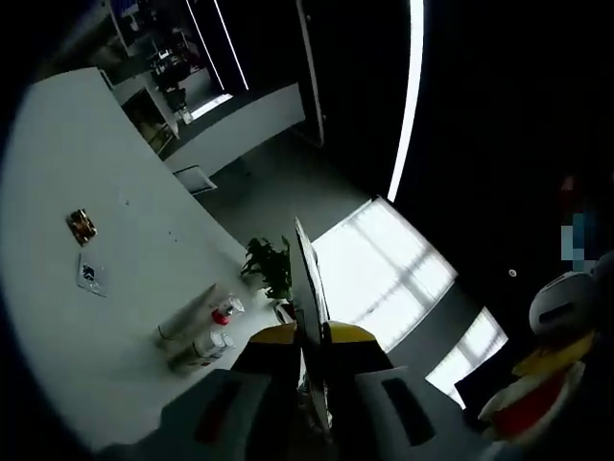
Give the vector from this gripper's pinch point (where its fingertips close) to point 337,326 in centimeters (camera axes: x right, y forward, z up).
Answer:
(1.6, -2.8, 0.1)

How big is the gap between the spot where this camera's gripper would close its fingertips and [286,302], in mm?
1315

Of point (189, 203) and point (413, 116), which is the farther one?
point (413, 116)

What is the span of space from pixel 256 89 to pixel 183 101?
1.429 metres

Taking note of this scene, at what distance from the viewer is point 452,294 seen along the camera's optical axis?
2.185m

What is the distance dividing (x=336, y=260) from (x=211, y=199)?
242.4cm

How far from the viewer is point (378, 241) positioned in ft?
9.068

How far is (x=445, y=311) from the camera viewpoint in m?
2.105

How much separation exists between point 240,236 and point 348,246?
5.304 feet

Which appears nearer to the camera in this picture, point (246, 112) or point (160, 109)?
point (160, 109)

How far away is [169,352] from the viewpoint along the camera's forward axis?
0.246 m

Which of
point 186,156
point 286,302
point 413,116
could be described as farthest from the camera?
point 186,156

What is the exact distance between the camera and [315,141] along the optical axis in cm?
366.2

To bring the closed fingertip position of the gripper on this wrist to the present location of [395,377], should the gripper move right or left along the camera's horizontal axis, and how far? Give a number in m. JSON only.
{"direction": "right", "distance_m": 0.030}

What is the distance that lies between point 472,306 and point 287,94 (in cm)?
415.9

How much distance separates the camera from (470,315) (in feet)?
6.481

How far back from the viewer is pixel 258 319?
2.794 ft

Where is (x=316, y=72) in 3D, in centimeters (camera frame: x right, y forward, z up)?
(7.0, 233.0, 230.8)

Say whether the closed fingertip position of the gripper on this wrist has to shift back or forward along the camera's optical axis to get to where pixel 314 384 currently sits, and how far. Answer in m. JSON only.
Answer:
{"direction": "back", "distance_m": 0.042}

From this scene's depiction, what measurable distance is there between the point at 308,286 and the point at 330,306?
2.570m

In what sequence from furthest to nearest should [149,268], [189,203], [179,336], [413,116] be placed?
[413,116] > [189,203] > [149,268] > [179,336]

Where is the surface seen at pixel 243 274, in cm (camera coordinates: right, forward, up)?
(-38.5, 108.3, -25.2)

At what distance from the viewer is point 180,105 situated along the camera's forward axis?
2.505 meters

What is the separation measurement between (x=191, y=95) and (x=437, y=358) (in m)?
8.126

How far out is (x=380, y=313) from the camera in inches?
91.20

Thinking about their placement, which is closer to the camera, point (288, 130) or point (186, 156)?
point (186, 156)

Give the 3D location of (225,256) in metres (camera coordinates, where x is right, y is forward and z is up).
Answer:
(-0.480, 1.062, -0.153)
